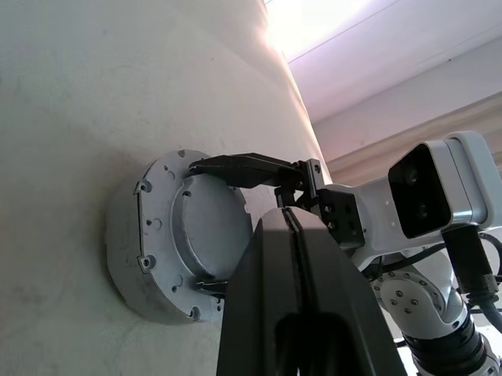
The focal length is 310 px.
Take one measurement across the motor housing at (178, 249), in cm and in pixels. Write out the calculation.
Actual size ≈ 9.1 cm
Edge pixels: (178, 151), (178, 323)
Apparent size = 323 - 151 = 172 px
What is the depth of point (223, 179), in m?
0.193
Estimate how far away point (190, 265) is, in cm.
14.9
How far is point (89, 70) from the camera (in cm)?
18.4
